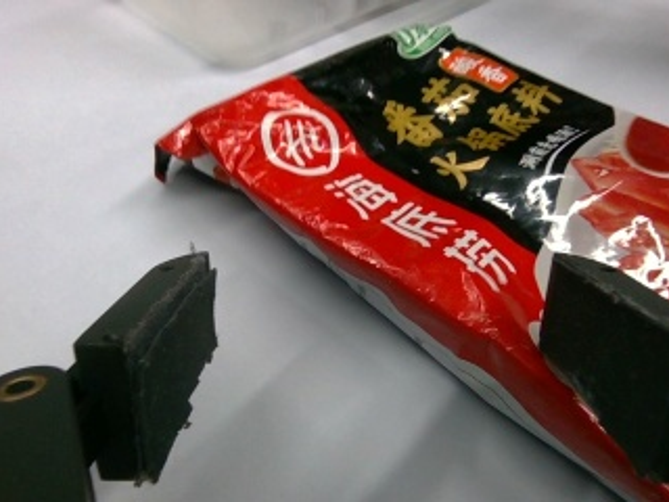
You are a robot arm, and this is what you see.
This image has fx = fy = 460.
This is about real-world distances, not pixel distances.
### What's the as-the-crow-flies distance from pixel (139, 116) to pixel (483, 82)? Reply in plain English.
From pixel (139, 116) to pixel (483, 82) it is 146 mm.

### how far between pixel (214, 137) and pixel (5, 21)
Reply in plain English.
Pixel (214, 137) and pixel (5, 21) are 182 mm apart.

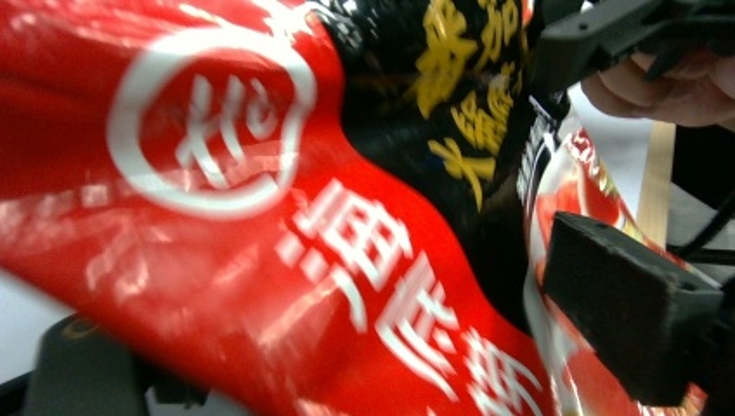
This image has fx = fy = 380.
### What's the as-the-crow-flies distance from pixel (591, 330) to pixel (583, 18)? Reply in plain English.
From pixel (591, 330) to pixel (583, 18) it is 94 mm.

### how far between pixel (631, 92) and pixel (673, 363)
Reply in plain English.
Pixel (631, 92) and pixel (673, 363) are 139 mm apart.

